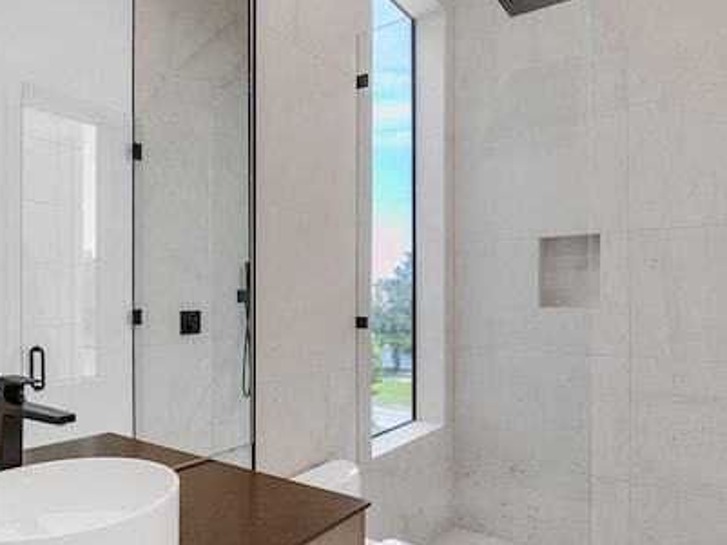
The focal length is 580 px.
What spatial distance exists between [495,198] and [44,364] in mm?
1346

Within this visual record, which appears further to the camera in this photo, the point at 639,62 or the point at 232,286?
the point at 639,62

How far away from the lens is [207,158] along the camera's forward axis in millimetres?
1424

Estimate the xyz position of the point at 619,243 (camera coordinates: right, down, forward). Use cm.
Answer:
(100, -11, 236)

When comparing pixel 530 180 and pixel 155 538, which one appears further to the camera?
pixel 530 180

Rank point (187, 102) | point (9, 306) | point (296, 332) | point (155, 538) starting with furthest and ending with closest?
point (296, 332), point (187, 102), point (9, 306), point (155, 538)

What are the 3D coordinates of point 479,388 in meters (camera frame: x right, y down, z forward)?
(0.36, 0.37, 1.84)

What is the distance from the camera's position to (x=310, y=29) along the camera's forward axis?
72.7 inches

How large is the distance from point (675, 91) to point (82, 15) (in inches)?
83.1

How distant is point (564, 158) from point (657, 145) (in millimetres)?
733

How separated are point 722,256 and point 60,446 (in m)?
2.23

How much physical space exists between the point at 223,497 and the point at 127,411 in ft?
0.88

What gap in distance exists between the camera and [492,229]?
1.84m

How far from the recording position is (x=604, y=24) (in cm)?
236

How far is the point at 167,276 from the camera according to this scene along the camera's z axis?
126 centimetres

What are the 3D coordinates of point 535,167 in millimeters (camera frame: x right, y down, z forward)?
(517, -316, 1812)

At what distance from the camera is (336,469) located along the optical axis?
1765 mm

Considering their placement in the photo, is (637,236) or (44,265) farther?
(637,236)

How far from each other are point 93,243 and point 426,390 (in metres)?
1.21

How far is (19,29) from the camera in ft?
3.09

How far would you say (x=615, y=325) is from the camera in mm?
2351

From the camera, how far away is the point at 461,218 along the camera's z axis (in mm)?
1875

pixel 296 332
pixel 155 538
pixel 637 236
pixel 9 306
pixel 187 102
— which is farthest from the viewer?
pixel 637 236
